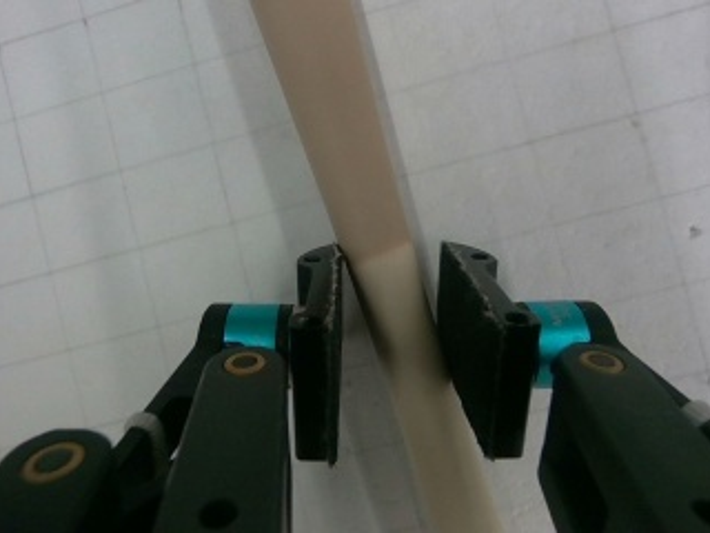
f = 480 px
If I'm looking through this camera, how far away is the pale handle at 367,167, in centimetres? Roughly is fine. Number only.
10
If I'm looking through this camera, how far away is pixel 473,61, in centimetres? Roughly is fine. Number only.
11
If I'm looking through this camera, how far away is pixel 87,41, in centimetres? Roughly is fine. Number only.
12
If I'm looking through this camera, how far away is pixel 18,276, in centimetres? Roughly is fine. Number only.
11
